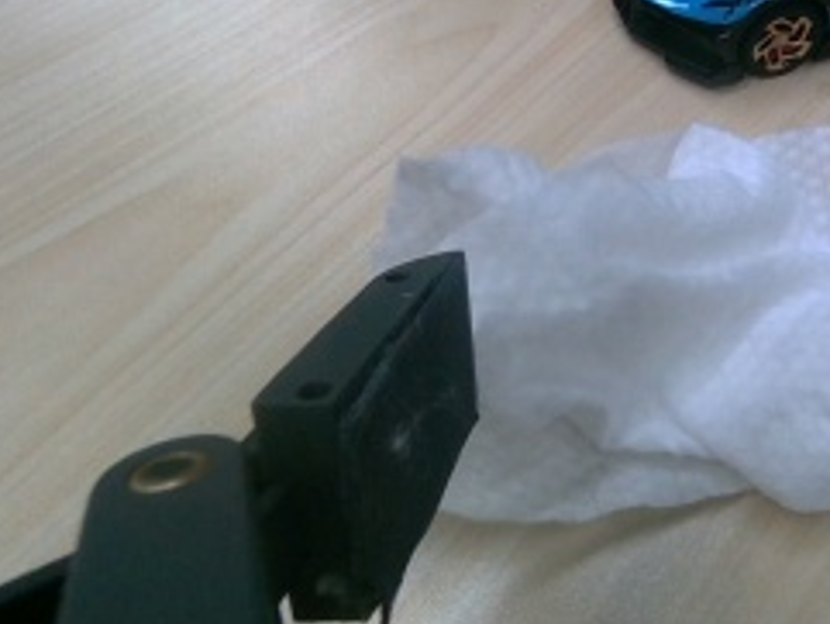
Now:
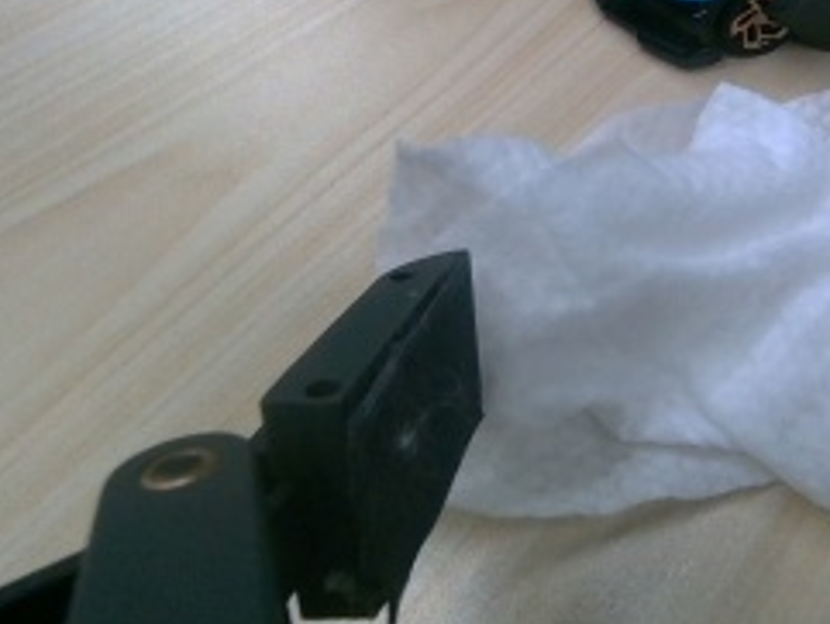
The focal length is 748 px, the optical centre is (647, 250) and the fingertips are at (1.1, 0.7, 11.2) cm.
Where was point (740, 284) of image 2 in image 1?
[715, 298]
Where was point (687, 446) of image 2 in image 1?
[663, 454]
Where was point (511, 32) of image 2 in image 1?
[499, 65]
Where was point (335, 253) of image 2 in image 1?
[329, 278]
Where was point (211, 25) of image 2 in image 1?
[215, 61]
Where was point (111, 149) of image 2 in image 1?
[120, 181]
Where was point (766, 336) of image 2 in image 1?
[735, 351]
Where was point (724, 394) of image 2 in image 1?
[697, 406]
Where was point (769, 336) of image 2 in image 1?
[738, 351]
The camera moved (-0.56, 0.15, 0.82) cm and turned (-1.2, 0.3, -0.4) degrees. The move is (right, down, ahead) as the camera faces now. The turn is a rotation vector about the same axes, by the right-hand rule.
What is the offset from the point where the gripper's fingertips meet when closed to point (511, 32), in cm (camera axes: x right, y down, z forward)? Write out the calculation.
Same point in image 1: (499, 65)
Lens distortion: small
With the camera's turn undone = (499, 65) rotated by (1.2, -0.3, 0.4) degrees = (495, 47)
Disparity in x = 495 - 511 = -16 px
Pixels from centre = 495 - 647 = -152 px
Depth = (focal length * move right - pixels from centre * move ahead) / disparity = (748 * (-0.56) - (-152) * 0.82) / (-16) = (-418.88 - (-124.64)) / (-16) = -294.24 / (-16) = 18.4 cm
Right of the camera = (x - centre x) * depth / focal length = (511 - 647) * 18.4 / 748 = -3.3 cm
Down from the camera = (y - centre y) * depth / focal length = (32 - 250) * 18.4 / 748 = -5.4 cm
From the fingertips = (right, down, depth) - fingertips = (-3.3, -5.4, 18.4) - (1.1, 0.7, 11.2) = (-4.4, -6.1, 7.2) cm
Between the fingers? no
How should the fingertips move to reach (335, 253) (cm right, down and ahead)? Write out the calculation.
Same point in image 1: (329, 278)
Lens distortion: small
With the camera's turn undone = (329, 278) rotated by (1.2, -0.3, 0.4) degrees = (324, 260)
Disparity in x = 324 - 335 = -11 px
Pixels from centre = 324 - 647 = -323 px
Depth = (focal length * move right - pixels from centre * move ahead) / disparity = (748 * (-0.56) - (-323) * 0.82) / (-11) = (-418.88 - (-264.86)) / (-11) = -154.02 / (-11) = 14.0 cm
Right of the camera = (x - centre x) * depth / focal length = (335 - 647) * 14.0 / 748 = -5.8 cm
Down from the camera = (y - centre y) * depth / focal length = (253 - 250) * 14.0 / 748 = 0.1 cm
From the fingertips = (right, down, depth) - fingertips = (-5.8, 0.1, 14.0) - (1.1, 0.7, 11.2) = (-6.9, -0.6, 2.8) cm
Between the fingers? no
